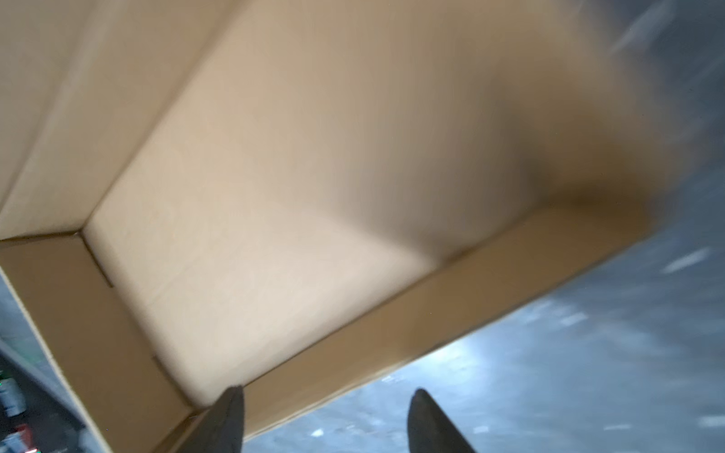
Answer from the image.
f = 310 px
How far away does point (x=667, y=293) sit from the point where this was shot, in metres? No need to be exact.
0.13 metres
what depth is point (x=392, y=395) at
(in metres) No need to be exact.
0.17 metres
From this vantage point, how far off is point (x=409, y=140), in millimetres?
145 millimetres
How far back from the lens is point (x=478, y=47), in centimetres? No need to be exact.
13 centimetres
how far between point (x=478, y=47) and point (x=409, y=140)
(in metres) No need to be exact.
0.04 metres
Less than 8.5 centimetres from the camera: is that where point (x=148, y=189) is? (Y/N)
N
